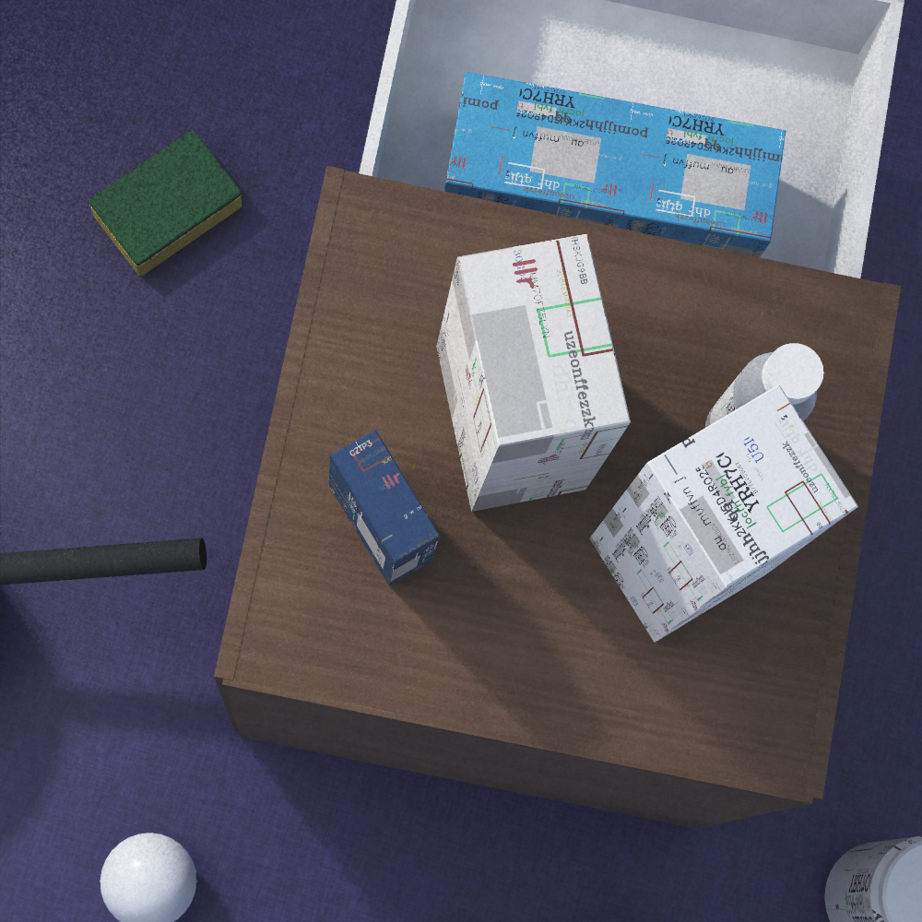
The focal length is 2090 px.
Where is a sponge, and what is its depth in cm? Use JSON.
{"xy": [166, 203], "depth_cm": 156.8}
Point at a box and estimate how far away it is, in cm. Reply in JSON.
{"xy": [530, 372], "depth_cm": 104.6}
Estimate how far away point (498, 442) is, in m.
1.04
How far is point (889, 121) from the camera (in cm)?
166.1
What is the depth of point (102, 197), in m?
1.57
